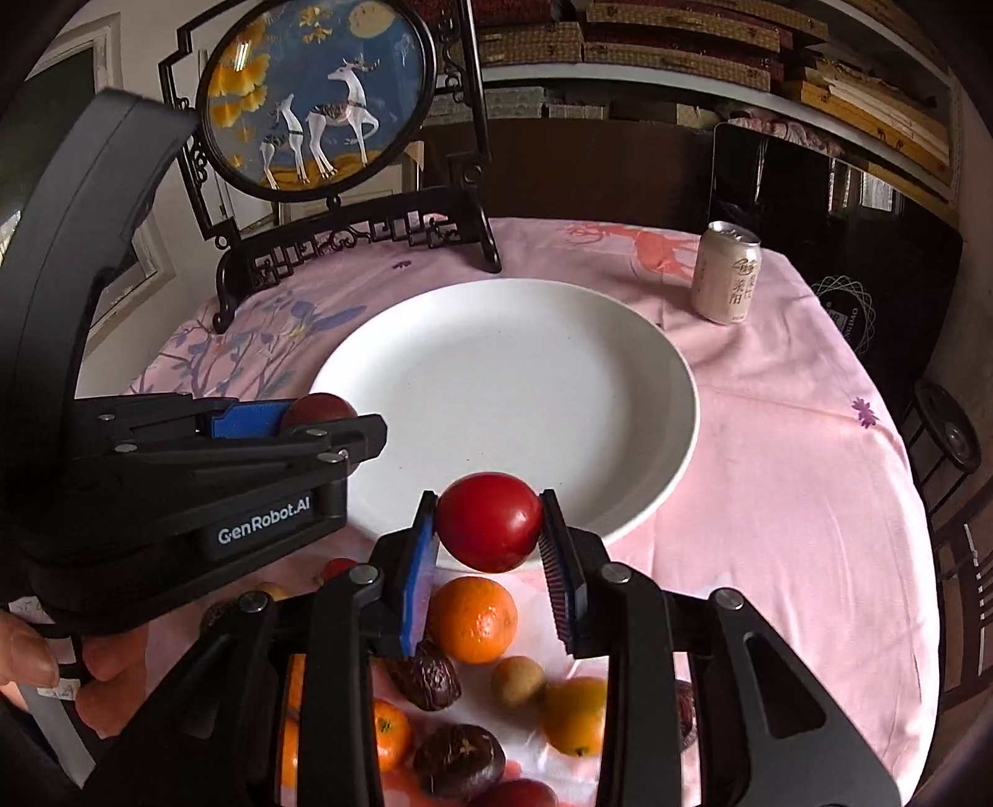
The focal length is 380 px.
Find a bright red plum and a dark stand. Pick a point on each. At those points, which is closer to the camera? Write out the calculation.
Bright red plum: pixel (488, 521), depth: about 10.1 cm
Dark stand: pixel (321, 112), depth: about 31.7 cm
Comparison: 10.1 < 31.7
Closer: bright red plum
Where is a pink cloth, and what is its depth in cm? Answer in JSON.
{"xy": [806, 466], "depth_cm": 19.5}
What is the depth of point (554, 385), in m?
0.270
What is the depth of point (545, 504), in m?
0.111
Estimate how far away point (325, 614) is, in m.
0.059
